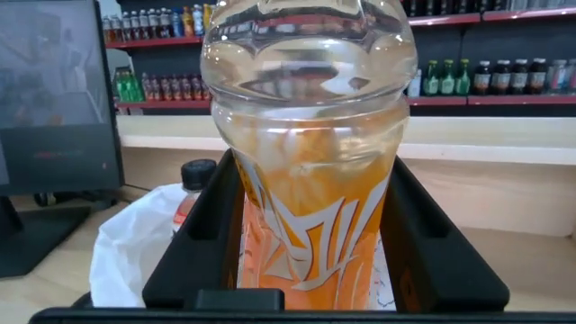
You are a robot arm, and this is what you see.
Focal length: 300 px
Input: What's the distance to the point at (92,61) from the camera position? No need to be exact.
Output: Somewhere near 0.43 metres.
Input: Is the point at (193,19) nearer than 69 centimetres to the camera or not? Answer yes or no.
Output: no
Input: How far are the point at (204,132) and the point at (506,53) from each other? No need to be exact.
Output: It's about 1.82 metres.
